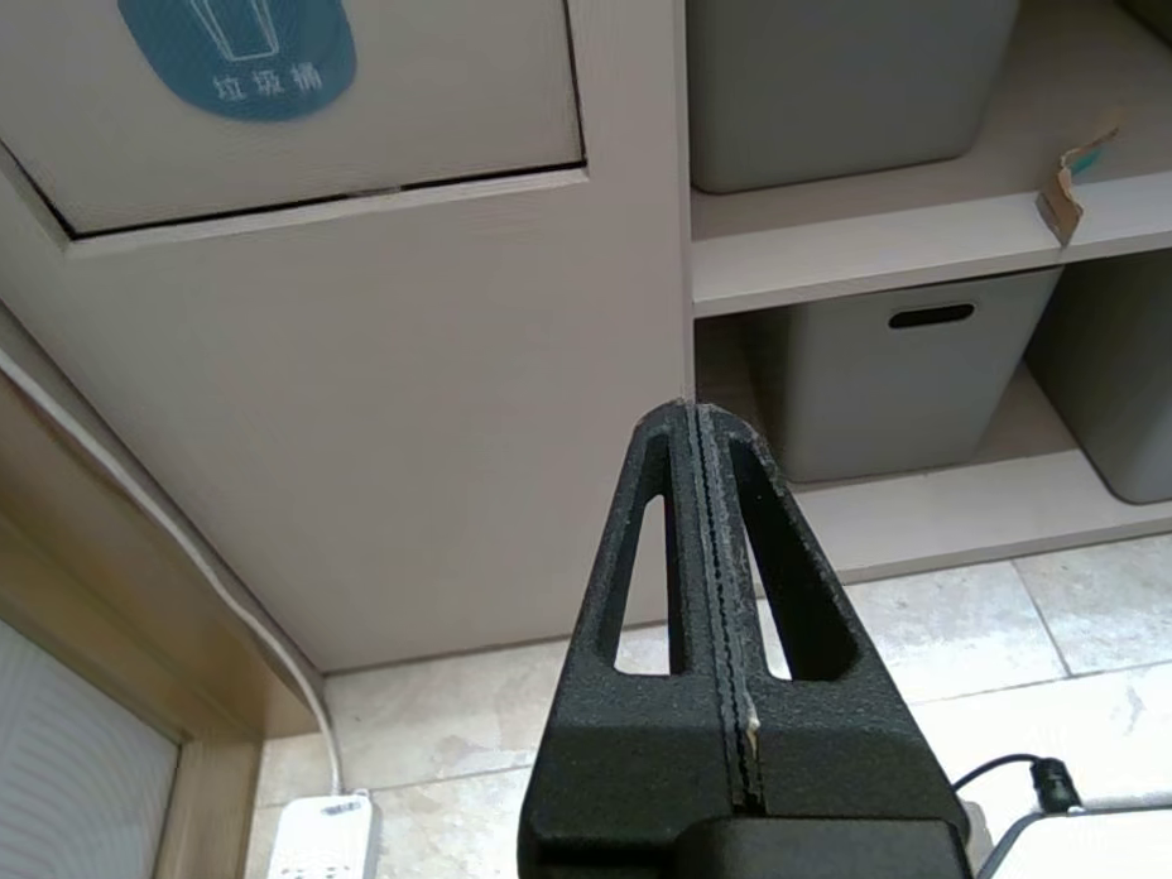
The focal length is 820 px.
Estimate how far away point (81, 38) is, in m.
0.38
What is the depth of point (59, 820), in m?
0.59
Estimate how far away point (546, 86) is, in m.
0.43
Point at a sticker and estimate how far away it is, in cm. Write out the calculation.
Location: (253, 58)
Edge pixels: (148, 60), (355, 60)
Span in the image = 355 - 148 = 207 px
Physical span ≈ 9.7 cm
Distance = focal length * physical span / span in the image = 820 * 9.7 / 207 = 38.4 cm
